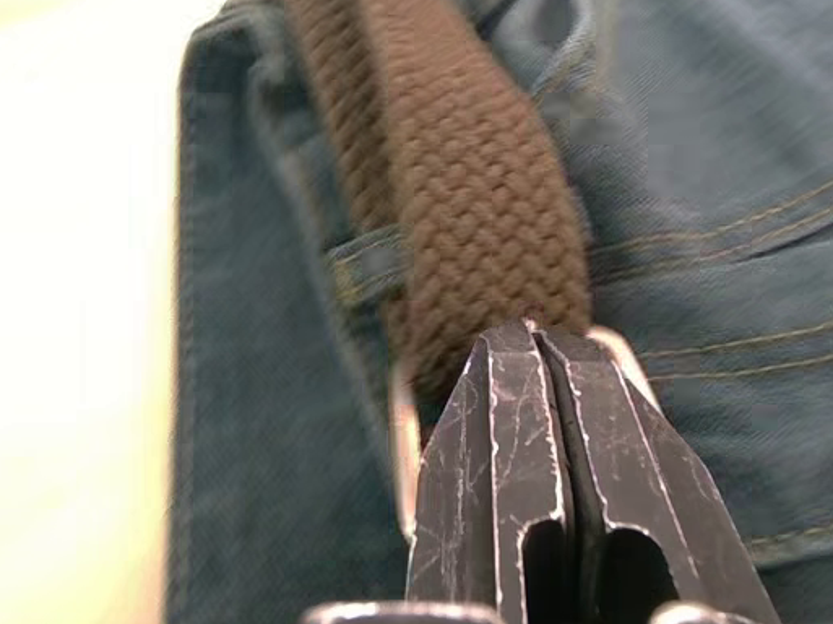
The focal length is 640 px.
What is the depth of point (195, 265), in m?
0.137
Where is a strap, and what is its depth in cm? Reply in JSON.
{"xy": [444, 145], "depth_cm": 11.5}
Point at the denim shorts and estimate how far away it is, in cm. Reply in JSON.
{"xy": [763, 70], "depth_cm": 18.1}
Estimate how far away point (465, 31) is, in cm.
14.4
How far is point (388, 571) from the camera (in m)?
0.102
